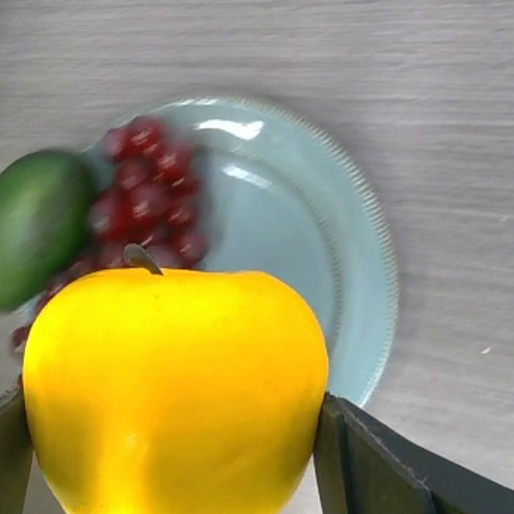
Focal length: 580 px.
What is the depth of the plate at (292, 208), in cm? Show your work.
Real span ≈ 17.3 cm
Edge pixels: (204, 96), (379, 376)
Apparent span = √((379 − 204)² + (376 − 96)²) = 330 px
Depth = focal length × real span ÷ apparent span = 580 × 17.3 ÷ 330 = 30.4 cm
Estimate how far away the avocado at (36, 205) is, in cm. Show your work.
Real span ≈ 8.7 cm
Edge pixels: (18, 307), (47, 149)
Apparent span = √((47 − 18)² + (307 − 149)²) = 161 px
Depth = focal length × real span ÷ apparent span = 580 × 8.7 ÷ 161 = 31.3 cm
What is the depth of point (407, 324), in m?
0.296
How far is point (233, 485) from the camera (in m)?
0.121
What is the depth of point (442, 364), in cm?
29.1
